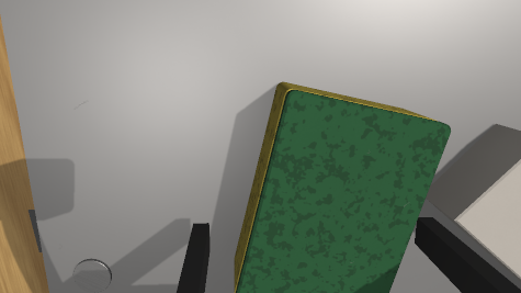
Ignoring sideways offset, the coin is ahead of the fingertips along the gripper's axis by 0.019 metres.
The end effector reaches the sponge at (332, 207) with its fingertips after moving 0.004 metres right, 0.022 metres up and 0.018 metres back.
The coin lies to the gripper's left.
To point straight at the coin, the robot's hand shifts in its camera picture down.
